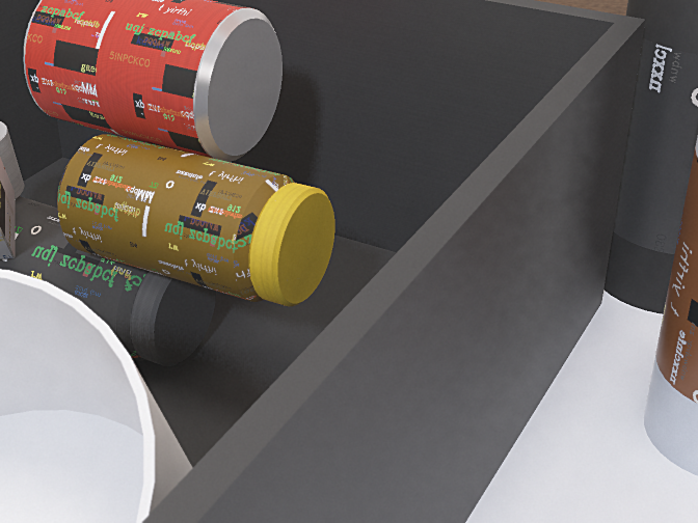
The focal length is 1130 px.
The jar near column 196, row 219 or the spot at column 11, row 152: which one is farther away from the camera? The spot at column 11, row 152
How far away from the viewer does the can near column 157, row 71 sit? 51.3 cm
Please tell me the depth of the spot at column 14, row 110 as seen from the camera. 73.6 cm
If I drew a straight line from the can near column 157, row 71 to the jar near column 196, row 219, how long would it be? 7.3 cm
